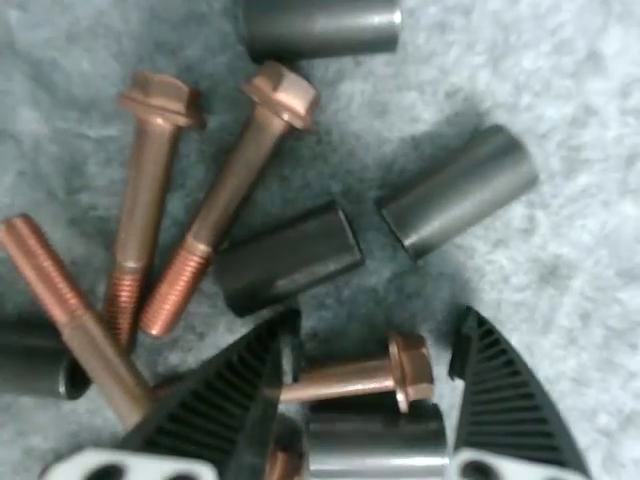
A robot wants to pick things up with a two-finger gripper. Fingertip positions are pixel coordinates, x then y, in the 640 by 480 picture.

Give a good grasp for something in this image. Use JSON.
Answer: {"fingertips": [[405, 120], [494, 262]]}

